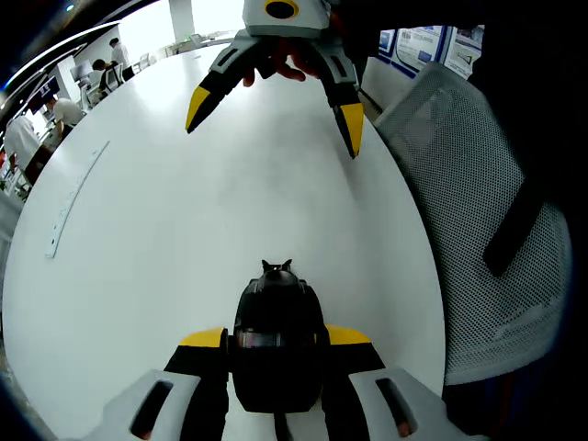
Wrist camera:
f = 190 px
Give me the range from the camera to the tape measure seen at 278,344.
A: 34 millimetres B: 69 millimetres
B

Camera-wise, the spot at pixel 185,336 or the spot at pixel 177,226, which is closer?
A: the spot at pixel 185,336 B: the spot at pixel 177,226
A

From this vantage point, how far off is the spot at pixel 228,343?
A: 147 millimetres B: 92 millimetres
B

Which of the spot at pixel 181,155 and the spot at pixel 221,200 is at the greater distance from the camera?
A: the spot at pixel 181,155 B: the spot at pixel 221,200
A

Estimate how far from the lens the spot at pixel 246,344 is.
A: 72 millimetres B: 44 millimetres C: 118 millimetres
A

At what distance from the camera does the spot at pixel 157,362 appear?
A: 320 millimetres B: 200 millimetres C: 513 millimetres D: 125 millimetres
D

